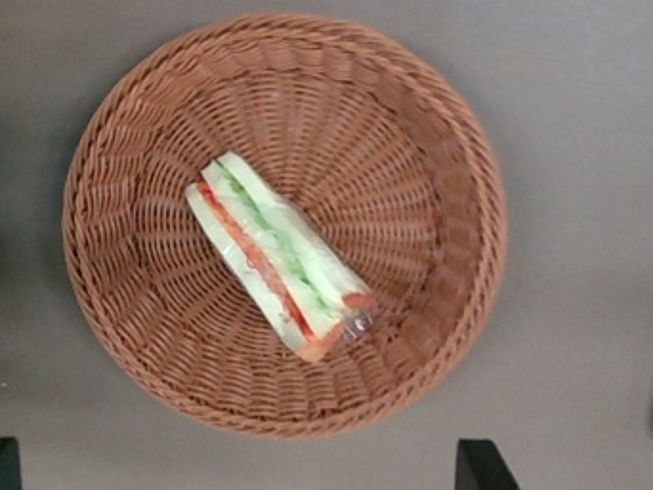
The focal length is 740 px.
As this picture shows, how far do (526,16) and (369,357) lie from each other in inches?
10.41

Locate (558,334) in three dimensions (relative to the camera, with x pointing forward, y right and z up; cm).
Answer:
(57.1, 17.5, -6.7)

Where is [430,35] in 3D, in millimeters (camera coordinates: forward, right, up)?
(504, 71, 144)

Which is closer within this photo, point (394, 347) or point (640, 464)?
point (394, 347)

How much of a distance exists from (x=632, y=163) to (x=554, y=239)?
0.250 feet

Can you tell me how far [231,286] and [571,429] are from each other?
0.291 meters

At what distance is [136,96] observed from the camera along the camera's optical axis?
0.462 metres

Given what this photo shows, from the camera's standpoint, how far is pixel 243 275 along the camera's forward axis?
1.511 feet

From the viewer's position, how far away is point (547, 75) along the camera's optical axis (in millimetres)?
512

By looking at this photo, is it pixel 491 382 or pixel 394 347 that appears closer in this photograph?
pixel 394 347

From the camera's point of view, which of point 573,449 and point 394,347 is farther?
point 573,449

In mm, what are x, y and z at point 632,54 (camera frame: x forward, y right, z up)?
(508, 210, 131)

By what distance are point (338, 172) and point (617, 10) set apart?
21.8 centimetres

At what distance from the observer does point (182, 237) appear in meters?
0.531

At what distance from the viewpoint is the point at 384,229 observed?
528 mm

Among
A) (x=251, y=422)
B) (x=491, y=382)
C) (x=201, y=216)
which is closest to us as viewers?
(x=201, y=216)

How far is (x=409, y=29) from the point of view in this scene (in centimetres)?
50.3

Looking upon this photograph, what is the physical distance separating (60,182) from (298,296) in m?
0.215

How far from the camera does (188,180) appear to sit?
517mm

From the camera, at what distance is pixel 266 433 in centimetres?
53.3

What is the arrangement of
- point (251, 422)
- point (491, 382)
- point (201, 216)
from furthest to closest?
1. point (491, 382)
2. point (251, 422)
3. point (201, 216)

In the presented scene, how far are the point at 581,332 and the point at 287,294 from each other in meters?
0.254

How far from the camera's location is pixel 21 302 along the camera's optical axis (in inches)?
22.08
